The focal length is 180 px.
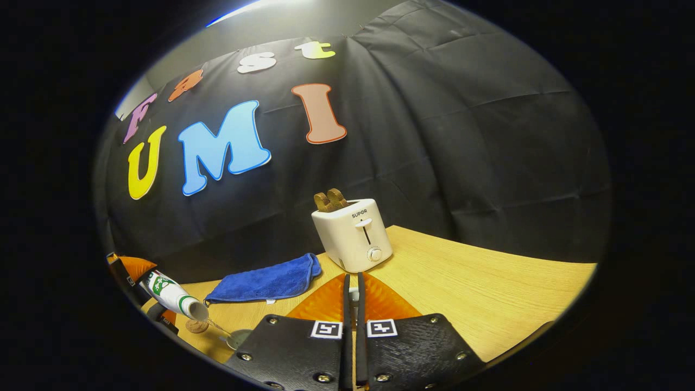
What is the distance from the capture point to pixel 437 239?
1.184ft

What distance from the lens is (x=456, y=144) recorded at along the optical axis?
413 mm

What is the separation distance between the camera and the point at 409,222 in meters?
0.60

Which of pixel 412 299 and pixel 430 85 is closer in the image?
pixel 412 299

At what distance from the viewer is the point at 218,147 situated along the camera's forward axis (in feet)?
1.40

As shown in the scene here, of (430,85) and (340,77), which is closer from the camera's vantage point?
(430,85)

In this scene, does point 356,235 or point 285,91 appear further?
point 285,91

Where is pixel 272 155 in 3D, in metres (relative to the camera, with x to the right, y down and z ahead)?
(-0.244, -0.168, 0.503)

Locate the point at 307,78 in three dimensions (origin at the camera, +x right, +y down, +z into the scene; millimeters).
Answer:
(-179, -607, 559)

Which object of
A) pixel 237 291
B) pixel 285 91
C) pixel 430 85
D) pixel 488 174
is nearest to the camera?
pixel 237 291

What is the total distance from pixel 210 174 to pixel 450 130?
2.500 ft

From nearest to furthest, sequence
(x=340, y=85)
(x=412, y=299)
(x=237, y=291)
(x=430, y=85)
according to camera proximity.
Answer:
(x=412, y=299), (x=237, y=291), (x=430, y=85), (x=340, y=85)

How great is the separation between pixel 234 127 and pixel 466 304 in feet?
2.49

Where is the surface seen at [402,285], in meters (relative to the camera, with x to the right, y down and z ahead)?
(0.092, 0.162, 0.248)

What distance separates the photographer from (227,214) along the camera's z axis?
17.51 inches

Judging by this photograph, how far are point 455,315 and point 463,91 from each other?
617 mm

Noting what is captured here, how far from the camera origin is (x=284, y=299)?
0.958ft

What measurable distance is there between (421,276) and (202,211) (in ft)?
2.06

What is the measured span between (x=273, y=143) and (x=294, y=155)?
3.30 inches

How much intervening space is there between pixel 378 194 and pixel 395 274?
0.39 metres

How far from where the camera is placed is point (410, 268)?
29.2cm

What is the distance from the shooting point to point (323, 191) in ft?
1.86

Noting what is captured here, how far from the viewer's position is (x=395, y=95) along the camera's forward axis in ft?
1.73
